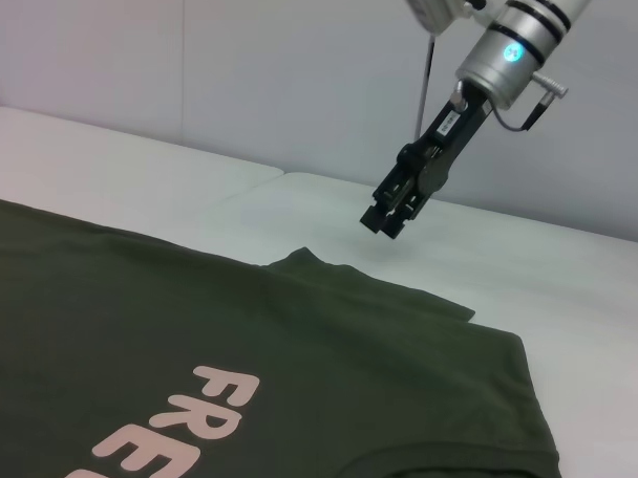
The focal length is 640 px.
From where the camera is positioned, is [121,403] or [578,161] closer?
[121,403]

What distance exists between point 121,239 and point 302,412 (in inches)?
11.47

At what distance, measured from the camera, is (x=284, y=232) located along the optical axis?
26.56 inches

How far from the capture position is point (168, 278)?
539mm

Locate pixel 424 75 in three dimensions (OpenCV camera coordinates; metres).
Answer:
(0.131, -0.203, 0.798)

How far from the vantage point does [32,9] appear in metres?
0.993

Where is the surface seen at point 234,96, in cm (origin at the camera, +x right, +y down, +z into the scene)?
(-12.0, -20.3, 91.3)

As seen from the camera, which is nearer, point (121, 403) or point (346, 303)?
point (121, 403)

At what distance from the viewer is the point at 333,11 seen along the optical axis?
2.682 ft

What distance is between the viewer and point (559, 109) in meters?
0.754

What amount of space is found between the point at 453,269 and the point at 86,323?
34.0cm

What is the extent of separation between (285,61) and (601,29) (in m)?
0.387

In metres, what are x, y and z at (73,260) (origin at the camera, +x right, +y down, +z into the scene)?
(-0.212, 0.019, 0.557)

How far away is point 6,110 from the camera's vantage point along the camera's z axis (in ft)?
3.463

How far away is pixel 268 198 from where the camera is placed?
2.549ft

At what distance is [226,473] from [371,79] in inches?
23.72

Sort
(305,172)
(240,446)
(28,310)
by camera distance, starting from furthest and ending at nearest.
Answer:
1. (305,172)
2. (28,310)
3. (240,446)

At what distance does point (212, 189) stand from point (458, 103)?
367 millimetres

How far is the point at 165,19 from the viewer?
3.001 feet

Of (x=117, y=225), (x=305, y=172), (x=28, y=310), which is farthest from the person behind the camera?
(x=305, y=172)

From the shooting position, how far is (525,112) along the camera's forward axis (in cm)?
76.7

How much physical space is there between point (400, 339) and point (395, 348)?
1.5cm

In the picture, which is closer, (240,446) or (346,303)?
(240,446)
